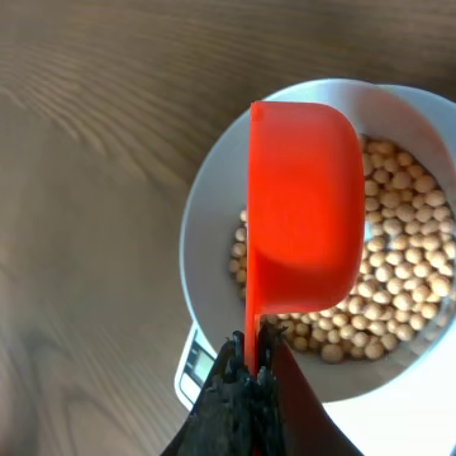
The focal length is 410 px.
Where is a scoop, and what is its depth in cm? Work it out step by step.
Location: (304, 165)
Edges: (249, 237), (361, 239)
Span in the image = √((361 - 249)² + (239 - 237)²) = 112 px
Physical span ≈ 2.8 cm
Distance = focal length · physical span / span in the image = 410 · 2.8 / 112 = 10.2 cm
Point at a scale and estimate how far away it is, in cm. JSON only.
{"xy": [412, 417], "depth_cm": 17.6}
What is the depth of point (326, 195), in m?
0.10
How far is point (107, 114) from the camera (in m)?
0.41
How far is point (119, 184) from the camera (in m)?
0.37
